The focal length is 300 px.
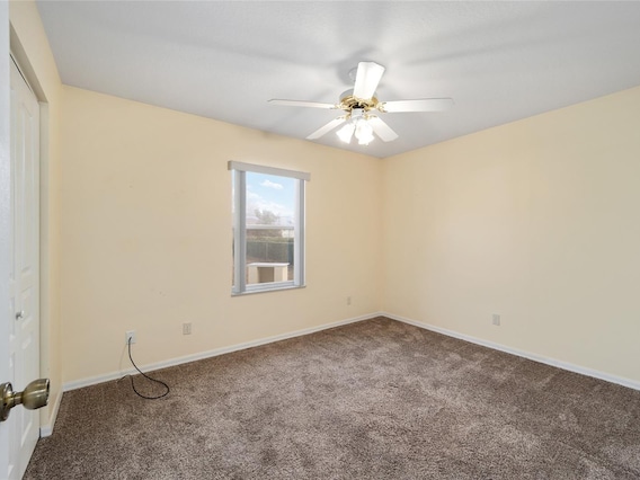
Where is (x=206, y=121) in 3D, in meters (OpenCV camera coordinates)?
(-1.13, -1.20, 3.12)

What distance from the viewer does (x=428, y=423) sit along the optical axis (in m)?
2.01

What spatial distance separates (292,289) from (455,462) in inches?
95.9

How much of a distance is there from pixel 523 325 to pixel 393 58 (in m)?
2.81

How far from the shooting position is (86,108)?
8.39 feet

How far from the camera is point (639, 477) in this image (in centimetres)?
152

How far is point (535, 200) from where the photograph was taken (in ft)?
9.63

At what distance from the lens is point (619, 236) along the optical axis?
7.99 feet

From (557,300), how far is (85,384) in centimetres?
420

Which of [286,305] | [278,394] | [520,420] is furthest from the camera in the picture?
[286,305]

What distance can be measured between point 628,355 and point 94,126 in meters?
4.78

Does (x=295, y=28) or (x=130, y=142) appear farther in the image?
(x=130, y=142)

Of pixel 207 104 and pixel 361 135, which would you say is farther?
pixel 207 104

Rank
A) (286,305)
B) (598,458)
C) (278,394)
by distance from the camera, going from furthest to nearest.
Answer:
1. (286,305)
2. (278,394)
3. (598,458)

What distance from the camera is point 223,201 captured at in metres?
3.23

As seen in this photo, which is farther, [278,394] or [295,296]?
[295,296]

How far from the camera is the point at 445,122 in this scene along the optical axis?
3.11 meters

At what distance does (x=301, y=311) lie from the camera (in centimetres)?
381

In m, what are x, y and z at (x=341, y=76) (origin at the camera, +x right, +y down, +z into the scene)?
(0.17, -1.22, 2.25)

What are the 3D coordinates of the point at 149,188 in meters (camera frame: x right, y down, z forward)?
(-1.54, -0.47, 2.83)

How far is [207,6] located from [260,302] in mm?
2695

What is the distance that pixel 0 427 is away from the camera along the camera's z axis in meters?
0.65

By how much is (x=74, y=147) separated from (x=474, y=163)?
3.84 meters
